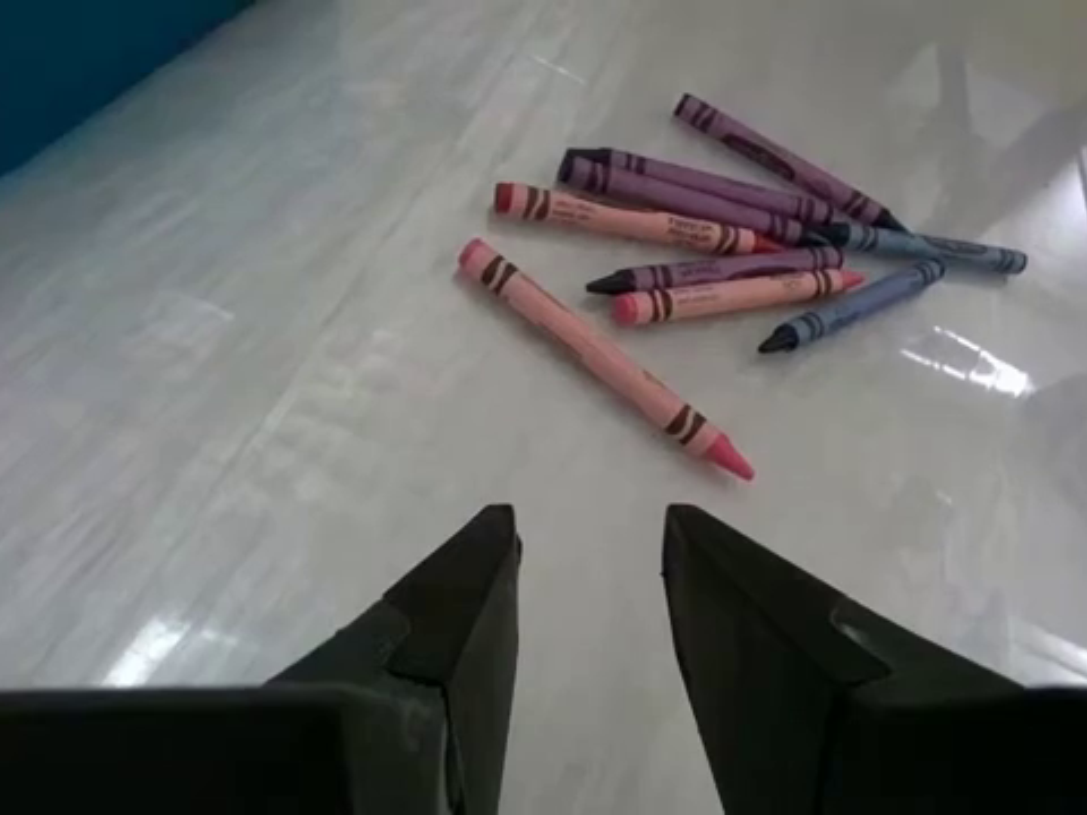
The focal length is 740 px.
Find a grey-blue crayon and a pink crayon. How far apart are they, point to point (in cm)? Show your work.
Grey-blue crayon: pixel (857, 238), depth ≈ 24.1 cm
Pink crayon: pixel (488, 268), depth ≈ 18.9 cm
Difference in the image plane ≈ 12.1 cm
Depth difference = 24.1 − 18.9 = 5.2 cm
Distance = √(difference in the image plane² + depth difference²) = √(12.1² + 5.2²) = 13.2 cm
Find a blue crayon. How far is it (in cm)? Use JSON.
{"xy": [825, 320], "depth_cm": 21.2}
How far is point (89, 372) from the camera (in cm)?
14.6
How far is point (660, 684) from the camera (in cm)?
15.0
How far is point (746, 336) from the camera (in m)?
0.208
